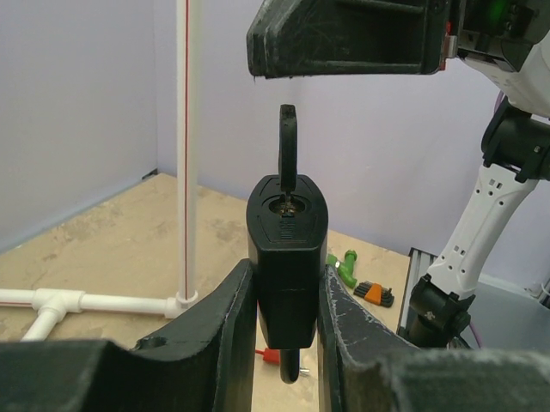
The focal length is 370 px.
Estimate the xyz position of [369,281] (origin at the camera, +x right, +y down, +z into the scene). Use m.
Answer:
(0.201, 0.158, 0.761)

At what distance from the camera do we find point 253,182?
3.214ft

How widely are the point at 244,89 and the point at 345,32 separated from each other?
796 millimetres

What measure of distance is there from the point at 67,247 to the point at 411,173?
71.7 centimetres

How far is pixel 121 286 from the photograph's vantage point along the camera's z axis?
0.667 m

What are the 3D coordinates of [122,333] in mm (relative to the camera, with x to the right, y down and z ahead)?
(-231, 195, 582)

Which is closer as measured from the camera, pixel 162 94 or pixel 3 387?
pixel 3 387

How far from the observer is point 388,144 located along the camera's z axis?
2.600 ft

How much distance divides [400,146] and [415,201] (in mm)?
133

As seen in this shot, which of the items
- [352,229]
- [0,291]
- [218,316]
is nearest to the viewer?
[218,316]

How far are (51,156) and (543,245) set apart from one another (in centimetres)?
104.3

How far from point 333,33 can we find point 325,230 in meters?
0.064

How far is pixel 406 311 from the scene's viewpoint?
0.687 m

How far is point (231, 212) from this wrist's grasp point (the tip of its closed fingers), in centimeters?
78.4

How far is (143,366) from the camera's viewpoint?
0.043 m

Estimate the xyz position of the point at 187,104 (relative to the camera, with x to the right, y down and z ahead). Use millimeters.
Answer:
(-99, -117, 434)

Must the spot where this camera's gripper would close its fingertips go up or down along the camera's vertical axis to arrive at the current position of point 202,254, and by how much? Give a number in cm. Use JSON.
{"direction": "down", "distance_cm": 7.4}

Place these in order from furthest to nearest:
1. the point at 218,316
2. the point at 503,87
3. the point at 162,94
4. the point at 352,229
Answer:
the point at 162,94 → the point at 352,229 → the point at 503,87 → the point at 218,316

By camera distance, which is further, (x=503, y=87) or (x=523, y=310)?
(x=523, y=310)

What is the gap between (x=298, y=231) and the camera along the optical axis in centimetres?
11.6

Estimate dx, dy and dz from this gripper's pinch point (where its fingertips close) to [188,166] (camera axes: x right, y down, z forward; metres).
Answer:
(-0.113, -0.076, 0.329)

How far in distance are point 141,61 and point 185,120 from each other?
22.33 inches

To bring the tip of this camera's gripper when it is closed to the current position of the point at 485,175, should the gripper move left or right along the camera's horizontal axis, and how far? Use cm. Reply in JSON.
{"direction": "right", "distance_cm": 27.1}

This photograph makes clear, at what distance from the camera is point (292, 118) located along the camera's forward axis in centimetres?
11.5

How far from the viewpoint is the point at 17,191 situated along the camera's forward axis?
73.4 centimetres

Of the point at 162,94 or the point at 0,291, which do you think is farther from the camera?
the point at 162,94

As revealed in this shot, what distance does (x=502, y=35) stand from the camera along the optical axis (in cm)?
23.5
